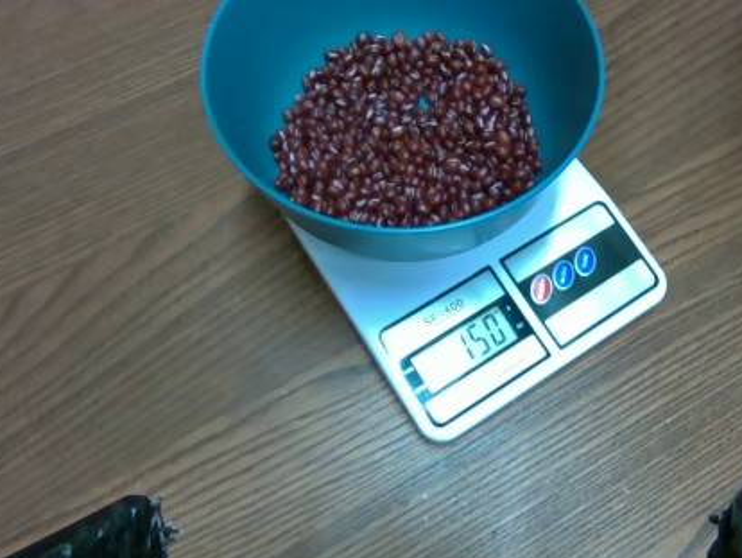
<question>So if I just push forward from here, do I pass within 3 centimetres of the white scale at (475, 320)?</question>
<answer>No</answer>
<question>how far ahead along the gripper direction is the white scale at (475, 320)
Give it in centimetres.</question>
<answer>Approx. 19.2 centimetres</answer>
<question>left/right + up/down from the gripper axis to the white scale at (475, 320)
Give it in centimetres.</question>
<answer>1.4 centimetres right; 5.4 centimetres down</answer>
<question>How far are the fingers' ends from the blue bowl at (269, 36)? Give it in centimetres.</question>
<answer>Approx. 25.7 centimetres</answer>
